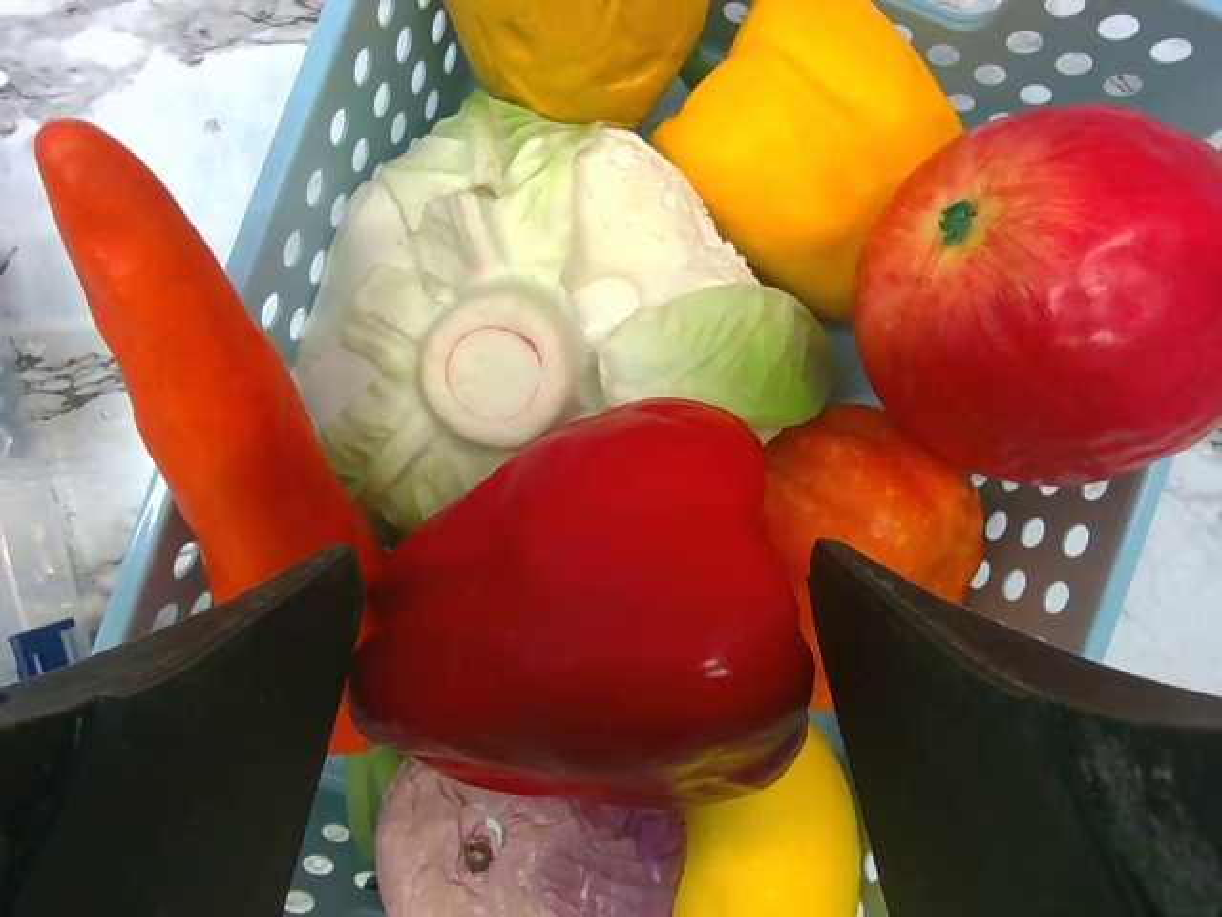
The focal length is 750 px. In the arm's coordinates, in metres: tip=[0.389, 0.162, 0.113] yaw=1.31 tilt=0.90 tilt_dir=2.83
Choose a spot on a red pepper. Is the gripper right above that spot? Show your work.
Red pepper: at (587, 635)
Where the gripper would land: (585, 561)
Error right in the image ~ -0.001 m
Error up in the image ~ -0.009 m
Image right, in the arm's axes = (cos(yaw), sin(yaw)) = (cos(1.31), sin(1.31)) = (0.258, 0.966)
Image up, in the arm's axes = (-sin(yaw), cos(yaw)) = (-0.966, 0.258)
Move = error right * image right + error up * image up = -0.001 * (0.258, 0.966) + (-0.009) * (-0.966, 0.258) = (0.008, -0.003) m
Goal = tip + move = (0.389, 0.162) + (0.008, -0.003) = (0.397, 0.159) m
Distance to move = sqrt(0.008**2 + (-0.003)**2) = 0.009 m
Lined up (within 0.02 m)? 0.009 < 0.02, so yes
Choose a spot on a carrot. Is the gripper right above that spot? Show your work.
Carrot: at (222, 421)
Where the gripper would land: (585, 561)
Error right in the image ~ -0.063 m
Error up in the image ~ 0.027 m
Image right, in the arm's axes = (cos(yaw), sin(yaw)) = (cos(1.31), sin(1.31)) = (0.258, 0.966)
Image up, in the arm's axes = (-sin(yaw), cos(yaw)) = (-0.966, 0.258)
Move = error right * image right + error up * image up = -0.063 * (0.258, 0.966) + 0.027 * (-0.966, 0.258) = (-0.042, -0.054) m
Goal = tip + move = (0.389, 0.162) + (-0.042, -0.054) = (0.347, 0.108) m
Distance to move = sqrt((-0.042)**2 + (-0.054)**2) = 0.068 m
Lined up (within 0.02 m)? 0.068 >= 0.02, so no
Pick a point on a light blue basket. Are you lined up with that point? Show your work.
Light blue basket: at (384, 71)
Where the gripper would land: (585, 561)
Error right in the image ~ -0.047 m
Error up in the image ~ 0.115 m
Image right, in the arm's axes = (cos(yaw), sin(yaw)) = (cos(1.31), sin(1.31)) = (0.258, 0.966)
Image up, in the arm's axes = (-sin(yaw), cos(yaw)) = (-0.966, 0.258)
Move = error right * image right + error up * image up = -0.047 * (0.258, 0.966) + 0.115 * (-0.966, 0.258) = (-0.123, -0.016) m
Goal = tip + move = (0.389, 0.162) + (-0.123, -0.016) = (0.266, 0.146) m
Distance to move = sqrt((-0.123)**2 + (-0.016)**2) = 0.124 m
Lined up (within 0.02 m)? 0.124 >= 0.02, so no
